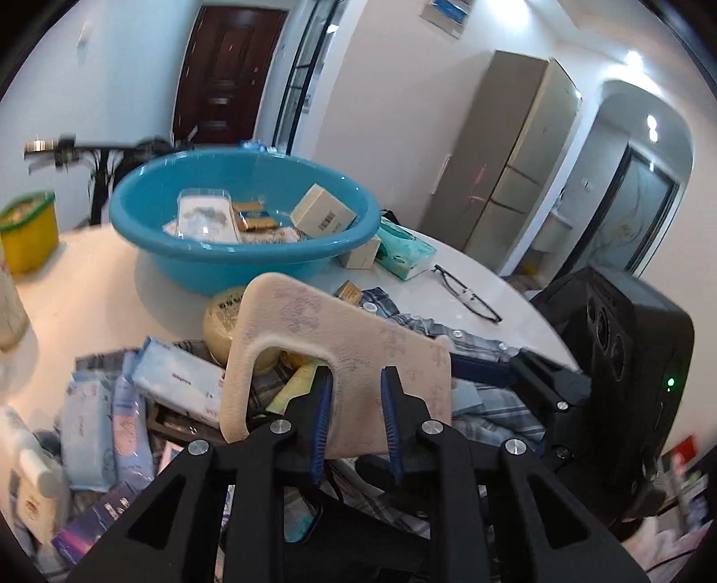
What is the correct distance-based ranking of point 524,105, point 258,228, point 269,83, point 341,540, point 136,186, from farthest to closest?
point 269,83 → point 524,105 → point 258,228 → point 136,186 → point 341,540

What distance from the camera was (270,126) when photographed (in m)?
2.54

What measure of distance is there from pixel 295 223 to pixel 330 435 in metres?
0.28

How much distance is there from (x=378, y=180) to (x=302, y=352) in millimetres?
1704

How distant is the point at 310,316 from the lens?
4.49 inches

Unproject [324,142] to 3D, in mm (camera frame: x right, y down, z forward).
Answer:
(-183, -864, 1302)

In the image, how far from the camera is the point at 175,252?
169 mm

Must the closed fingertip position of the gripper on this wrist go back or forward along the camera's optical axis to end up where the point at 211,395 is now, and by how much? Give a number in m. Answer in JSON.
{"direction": "forward", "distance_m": 0.029}

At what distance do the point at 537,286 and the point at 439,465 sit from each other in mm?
3271

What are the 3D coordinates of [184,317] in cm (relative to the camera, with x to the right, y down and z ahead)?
(-17.5, 1.5, 23.8)

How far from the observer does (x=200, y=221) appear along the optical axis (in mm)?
276

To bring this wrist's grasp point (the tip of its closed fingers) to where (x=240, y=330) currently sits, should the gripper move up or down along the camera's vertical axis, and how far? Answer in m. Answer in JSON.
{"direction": "up", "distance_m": 0.025}

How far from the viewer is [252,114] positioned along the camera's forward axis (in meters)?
2.90

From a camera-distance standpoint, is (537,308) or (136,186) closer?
(136,186)

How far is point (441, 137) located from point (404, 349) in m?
1.85

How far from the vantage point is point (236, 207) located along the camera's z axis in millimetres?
384

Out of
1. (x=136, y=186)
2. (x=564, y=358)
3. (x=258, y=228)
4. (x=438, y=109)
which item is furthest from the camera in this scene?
(x=438, y=109)

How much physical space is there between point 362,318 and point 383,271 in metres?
0.28

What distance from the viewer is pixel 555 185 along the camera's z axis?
1.60m

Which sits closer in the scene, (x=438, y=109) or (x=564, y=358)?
(x=564, y=358)

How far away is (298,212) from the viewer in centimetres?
33.9

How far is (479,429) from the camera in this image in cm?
23.3

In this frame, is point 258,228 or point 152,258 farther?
point 258,228

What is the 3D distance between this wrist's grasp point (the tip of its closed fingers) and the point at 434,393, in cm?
5.2

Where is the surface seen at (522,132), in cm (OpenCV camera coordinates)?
(93.7, -97.3, 114.2)

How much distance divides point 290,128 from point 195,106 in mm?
1868

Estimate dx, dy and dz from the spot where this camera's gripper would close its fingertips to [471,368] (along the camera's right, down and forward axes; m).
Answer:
(0.079, 0.011, 0.047)
